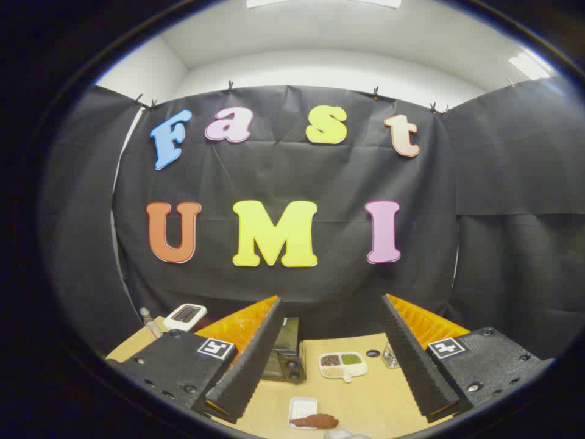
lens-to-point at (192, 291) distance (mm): 751
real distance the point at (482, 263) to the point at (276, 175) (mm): 1010
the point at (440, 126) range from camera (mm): 708
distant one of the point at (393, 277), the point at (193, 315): point at (393, 277)
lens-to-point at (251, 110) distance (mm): 797
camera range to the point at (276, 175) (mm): 803
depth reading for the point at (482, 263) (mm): 521
